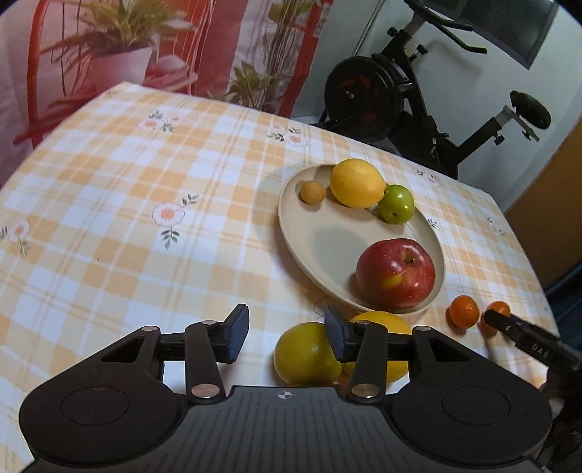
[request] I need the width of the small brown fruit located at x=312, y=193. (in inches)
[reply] 1.1 in
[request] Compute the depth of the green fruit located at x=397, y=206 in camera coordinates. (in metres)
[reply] 0.289 m
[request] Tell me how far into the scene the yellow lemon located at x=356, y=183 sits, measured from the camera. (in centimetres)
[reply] 27.6 cm
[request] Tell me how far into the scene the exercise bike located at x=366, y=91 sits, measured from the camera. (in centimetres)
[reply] 115.1 cm
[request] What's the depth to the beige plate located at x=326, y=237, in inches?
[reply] 10.7 in
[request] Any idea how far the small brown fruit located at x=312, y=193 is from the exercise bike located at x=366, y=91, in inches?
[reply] 46.8 in
